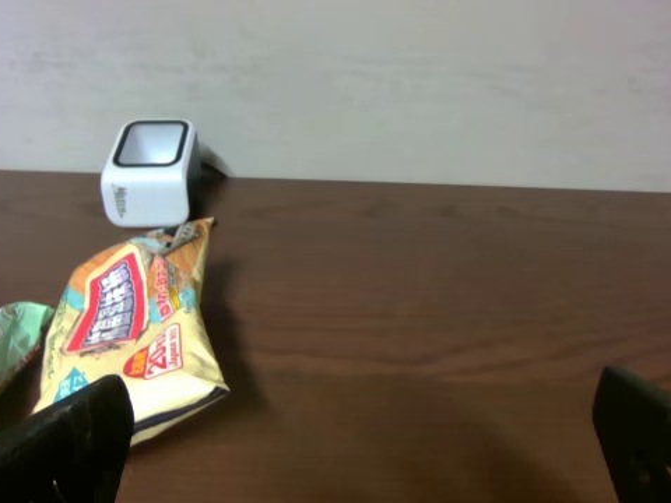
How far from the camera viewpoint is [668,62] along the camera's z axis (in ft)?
1.658

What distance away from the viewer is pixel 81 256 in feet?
1.483

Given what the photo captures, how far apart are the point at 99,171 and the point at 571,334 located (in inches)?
23.86

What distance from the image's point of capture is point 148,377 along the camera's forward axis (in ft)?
0.785

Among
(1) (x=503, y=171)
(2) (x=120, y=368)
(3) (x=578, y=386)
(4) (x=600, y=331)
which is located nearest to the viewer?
(2) (x=120, y=368)

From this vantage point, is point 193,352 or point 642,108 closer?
point 193,352

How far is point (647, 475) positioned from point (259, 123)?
1.838ft

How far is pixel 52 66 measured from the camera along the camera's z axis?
560mm

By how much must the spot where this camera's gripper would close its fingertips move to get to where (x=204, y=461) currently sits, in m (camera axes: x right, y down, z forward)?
(-0.078, 0.086, 0.167)

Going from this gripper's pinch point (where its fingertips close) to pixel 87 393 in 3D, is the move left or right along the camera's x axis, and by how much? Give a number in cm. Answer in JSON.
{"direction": "left", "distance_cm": 4.9}

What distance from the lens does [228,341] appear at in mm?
348

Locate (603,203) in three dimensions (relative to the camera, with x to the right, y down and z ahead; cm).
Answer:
(33.5, -6.1, 55.0)

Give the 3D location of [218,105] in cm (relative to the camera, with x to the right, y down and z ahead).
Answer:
(-14.5, -18.2, 57.0)

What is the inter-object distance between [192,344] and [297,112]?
1.268ft

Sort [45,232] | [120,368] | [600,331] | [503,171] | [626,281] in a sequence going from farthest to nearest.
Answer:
[503,171] > [45,232] > [626,281] > [600,331] > [120,368]

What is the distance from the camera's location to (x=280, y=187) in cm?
58.9

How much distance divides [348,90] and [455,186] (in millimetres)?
185

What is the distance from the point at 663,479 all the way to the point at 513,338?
278mm

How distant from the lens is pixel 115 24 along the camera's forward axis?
0.529 meters

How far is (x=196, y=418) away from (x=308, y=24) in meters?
0.432

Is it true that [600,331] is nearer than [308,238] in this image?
Yes

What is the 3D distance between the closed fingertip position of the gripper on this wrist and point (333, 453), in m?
0.189

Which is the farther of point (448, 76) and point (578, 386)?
point (448, 76)

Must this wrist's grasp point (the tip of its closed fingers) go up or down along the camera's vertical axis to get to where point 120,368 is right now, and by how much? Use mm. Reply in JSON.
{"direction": "down", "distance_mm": 29}

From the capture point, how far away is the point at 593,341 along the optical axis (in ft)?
1.115

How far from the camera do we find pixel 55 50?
0.550 metres

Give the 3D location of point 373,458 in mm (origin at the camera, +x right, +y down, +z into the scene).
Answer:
(22, 120, 261)
